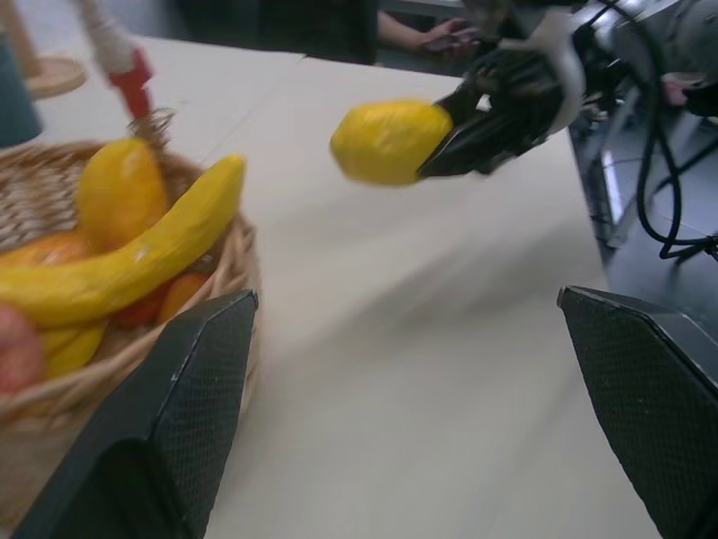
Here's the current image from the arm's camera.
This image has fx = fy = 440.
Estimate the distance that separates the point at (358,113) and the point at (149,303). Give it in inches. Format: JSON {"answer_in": 5.8}
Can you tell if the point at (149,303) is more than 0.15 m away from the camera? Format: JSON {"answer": true}
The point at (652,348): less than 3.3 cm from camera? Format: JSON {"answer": false}
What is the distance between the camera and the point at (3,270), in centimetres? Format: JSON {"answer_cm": 20.4}
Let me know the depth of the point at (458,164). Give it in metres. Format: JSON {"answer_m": 0.251}
